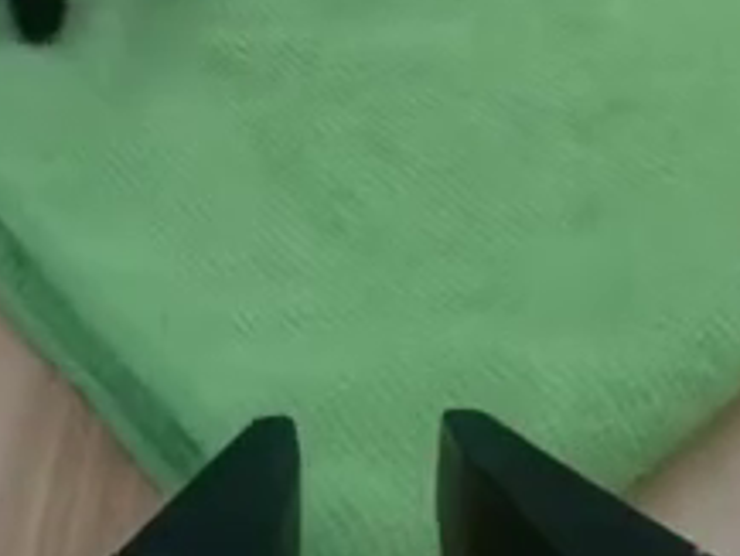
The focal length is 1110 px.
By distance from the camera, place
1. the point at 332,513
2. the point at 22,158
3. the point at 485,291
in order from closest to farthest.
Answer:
the point at 332,513
the point at 485,291
the point at 22,158

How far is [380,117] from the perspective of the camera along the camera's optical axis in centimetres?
20.8

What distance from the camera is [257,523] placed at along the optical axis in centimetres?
7.9

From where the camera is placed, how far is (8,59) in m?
0.22

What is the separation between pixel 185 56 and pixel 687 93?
98mm

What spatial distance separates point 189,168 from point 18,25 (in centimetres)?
5.8

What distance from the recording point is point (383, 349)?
0.572ft

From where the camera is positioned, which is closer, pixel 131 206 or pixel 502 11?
pixel 131 206

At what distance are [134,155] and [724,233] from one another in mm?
105

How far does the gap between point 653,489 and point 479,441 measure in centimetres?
6.9

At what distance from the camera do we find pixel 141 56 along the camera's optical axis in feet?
0.74

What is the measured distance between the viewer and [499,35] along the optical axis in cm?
22.0

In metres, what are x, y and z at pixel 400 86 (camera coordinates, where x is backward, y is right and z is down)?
(-0.213, 0.005, -0.037)

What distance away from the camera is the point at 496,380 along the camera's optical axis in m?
0.17

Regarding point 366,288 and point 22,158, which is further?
point 22,158

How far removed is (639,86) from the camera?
20.8 centimetres

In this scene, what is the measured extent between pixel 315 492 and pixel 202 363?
3.1 centimetres

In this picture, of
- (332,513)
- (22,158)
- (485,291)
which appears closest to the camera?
(332,513)

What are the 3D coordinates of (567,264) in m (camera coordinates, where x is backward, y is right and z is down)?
(-0.183, 0.031, -0.002)

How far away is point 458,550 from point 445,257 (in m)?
0.09

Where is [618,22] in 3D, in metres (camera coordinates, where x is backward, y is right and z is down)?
(-0.220, 0.048, -0.050)

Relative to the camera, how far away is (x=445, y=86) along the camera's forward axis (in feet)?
0.70

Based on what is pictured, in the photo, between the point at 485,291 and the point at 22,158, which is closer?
the point at 485,291
